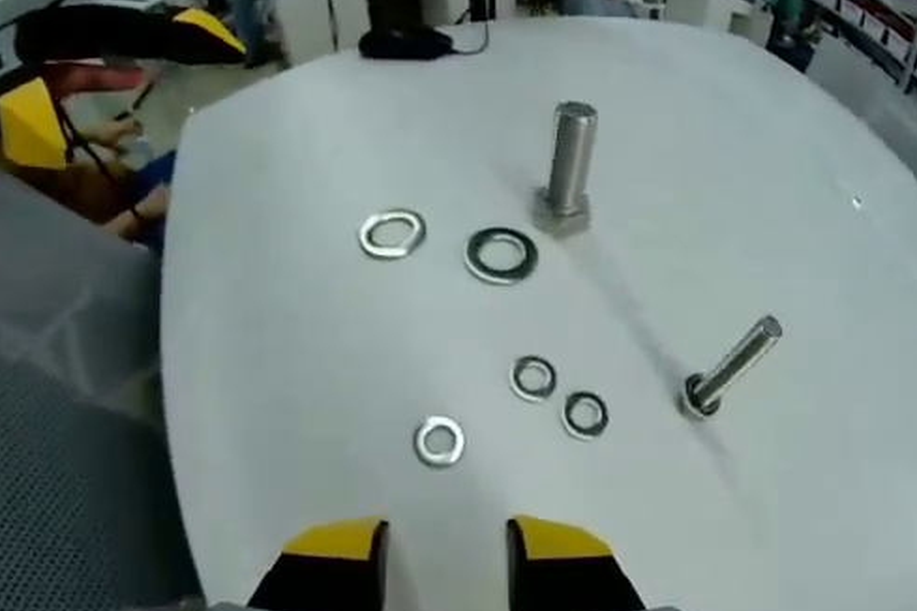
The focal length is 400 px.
- Grasp planning: width of the small washer at <499, 235>? I need it in m. Answer in a sentence.
- In reality, the small washer at <499, 235> is 0.035 metres wide.
- camera to the black mouse distance pls
I need it in m. Answer in a sentence.
- The black mouse appears at a camera distance of 0.328 metres.
- Find the depth of the small washer at <499, 235>. I need it in m. Answer in a sentence.
- In camera coordinates, the small washer at <499, 235> has a depth of 0.194 metres.
- Next, the distance between the black mouse at <415, 44> and the small washer at <499, 235>. I need it in m. Answer in a sentence.
- From the black mouse at <415, 44> to the small washer at <499, 235> it is 0.298 metres.
